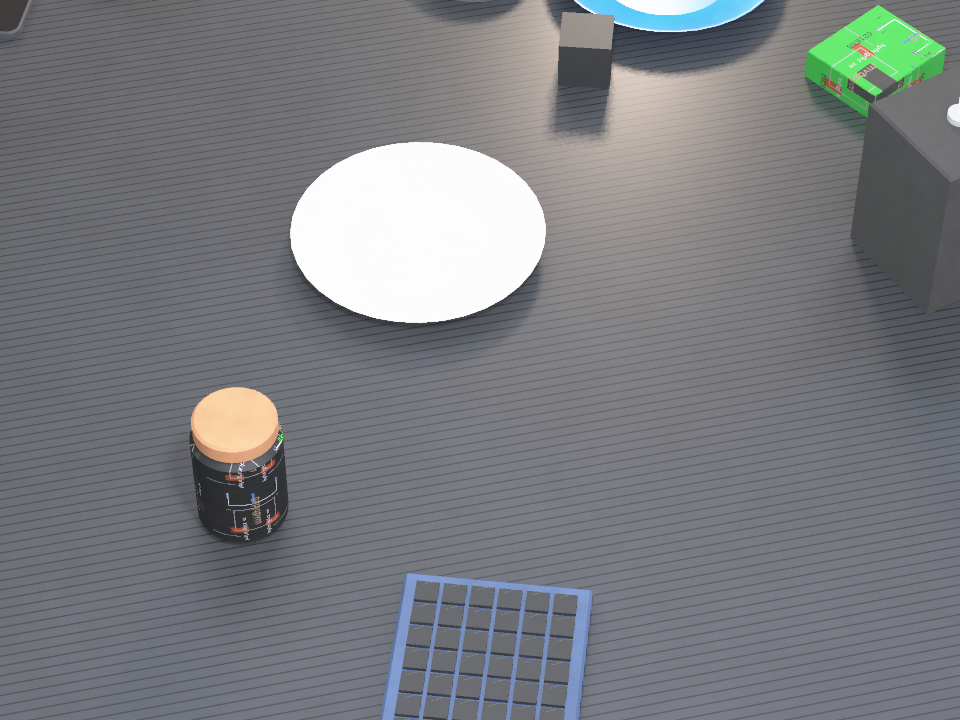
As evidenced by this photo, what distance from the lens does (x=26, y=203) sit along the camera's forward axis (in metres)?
2.133

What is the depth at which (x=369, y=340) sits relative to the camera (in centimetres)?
203.4

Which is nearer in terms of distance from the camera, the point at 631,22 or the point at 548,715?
the point at 548,715

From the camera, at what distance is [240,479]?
1.846 m

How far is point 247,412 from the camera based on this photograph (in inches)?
72.85

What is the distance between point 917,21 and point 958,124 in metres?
0.320

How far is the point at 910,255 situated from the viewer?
2.035m

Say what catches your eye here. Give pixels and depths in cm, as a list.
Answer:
- cube (585, 50): 219.5 cm
- plate (418, 232): 210.6 cm

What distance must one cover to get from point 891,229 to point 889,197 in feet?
0.093

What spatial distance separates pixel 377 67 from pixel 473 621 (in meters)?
0.588

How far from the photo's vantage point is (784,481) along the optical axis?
76.43 inches

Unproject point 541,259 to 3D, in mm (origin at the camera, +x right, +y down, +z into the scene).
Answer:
(47, -77, 2091)

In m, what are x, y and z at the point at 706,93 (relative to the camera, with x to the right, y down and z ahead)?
(0.185, -0.218, 2.219)

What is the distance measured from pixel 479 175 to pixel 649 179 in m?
0.136

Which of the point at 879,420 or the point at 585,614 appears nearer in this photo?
the point at 585,614

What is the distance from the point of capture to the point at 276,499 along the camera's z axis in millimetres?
1883

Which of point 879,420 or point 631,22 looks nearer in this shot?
point 879,420

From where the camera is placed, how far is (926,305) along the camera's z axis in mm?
2043
